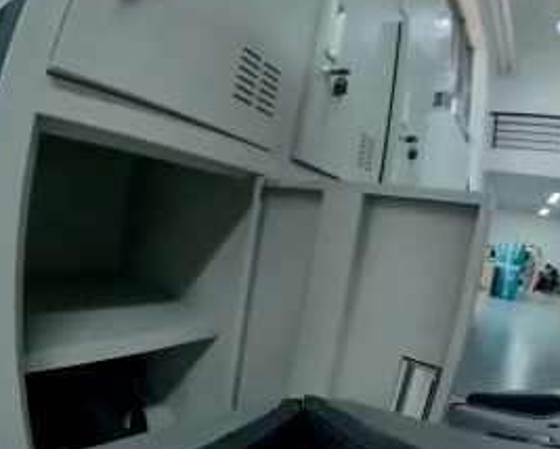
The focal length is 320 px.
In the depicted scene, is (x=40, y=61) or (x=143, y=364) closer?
(x=40, y=61)

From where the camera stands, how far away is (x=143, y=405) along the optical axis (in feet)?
1.612

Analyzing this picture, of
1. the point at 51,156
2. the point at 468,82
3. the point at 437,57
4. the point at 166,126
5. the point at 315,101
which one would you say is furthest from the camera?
the point at 468,82

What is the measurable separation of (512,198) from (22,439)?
23.012ft

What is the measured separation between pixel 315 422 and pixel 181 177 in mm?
465

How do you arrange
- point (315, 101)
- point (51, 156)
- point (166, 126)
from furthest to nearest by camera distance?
point (51, 156), point (315, 101), point (166, 126)

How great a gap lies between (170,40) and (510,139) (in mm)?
7095

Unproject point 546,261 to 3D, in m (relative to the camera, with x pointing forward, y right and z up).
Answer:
(4.782, 4.922, -0.621)

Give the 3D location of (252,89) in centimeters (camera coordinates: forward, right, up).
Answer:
(33.7, -3.0, 15.0)

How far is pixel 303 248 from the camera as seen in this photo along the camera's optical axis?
35.8 centimetres

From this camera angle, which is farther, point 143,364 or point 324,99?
point 143,364

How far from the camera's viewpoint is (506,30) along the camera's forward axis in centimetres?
450.9

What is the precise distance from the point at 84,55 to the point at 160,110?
0.077 m

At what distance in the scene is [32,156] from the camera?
0.195 metres

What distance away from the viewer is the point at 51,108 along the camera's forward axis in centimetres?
19.5

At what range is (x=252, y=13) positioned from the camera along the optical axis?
31.8cm

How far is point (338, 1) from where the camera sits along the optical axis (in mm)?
430

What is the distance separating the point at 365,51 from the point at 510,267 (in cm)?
464.2

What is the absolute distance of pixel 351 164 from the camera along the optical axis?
522 millimetres

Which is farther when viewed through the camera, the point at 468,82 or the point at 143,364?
the point at 468,82

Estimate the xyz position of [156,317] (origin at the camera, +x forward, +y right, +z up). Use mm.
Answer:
(395, -165, -123)

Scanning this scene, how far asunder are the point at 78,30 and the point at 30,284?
39.5 centimetres

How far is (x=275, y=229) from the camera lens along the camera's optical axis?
0.379m
